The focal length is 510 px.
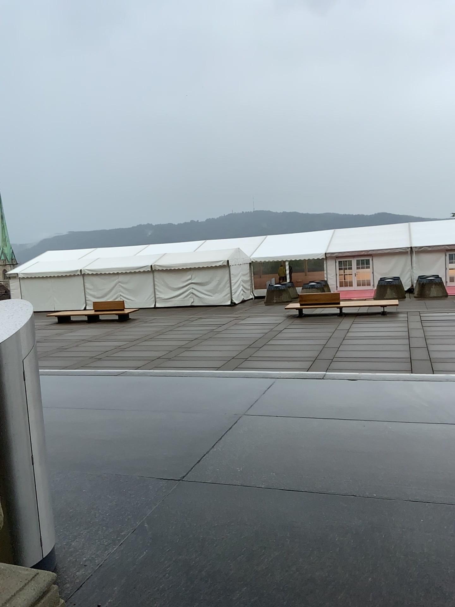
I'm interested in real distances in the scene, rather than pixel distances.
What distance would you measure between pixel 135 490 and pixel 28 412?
3.90 ft

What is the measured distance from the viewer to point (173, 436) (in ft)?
13.2

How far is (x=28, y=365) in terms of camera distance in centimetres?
226

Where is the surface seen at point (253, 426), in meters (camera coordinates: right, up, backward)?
(0.21, -1.03, -4.16)

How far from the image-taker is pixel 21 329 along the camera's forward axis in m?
2.23

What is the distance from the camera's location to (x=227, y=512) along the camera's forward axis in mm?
2811

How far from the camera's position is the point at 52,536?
2.38 m

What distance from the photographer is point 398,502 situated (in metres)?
2.81

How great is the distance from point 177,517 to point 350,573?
3.27ft

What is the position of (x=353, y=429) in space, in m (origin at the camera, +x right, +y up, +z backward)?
(0.99, -1.01, -4.01)

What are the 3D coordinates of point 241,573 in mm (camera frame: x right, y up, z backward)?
(59, -1217, -2264)

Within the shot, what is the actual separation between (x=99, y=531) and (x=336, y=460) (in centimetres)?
161

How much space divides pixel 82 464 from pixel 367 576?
216 centimetres

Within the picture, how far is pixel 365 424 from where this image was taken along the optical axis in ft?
13.4

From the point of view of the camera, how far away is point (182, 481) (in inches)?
128

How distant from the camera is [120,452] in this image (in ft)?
12.3
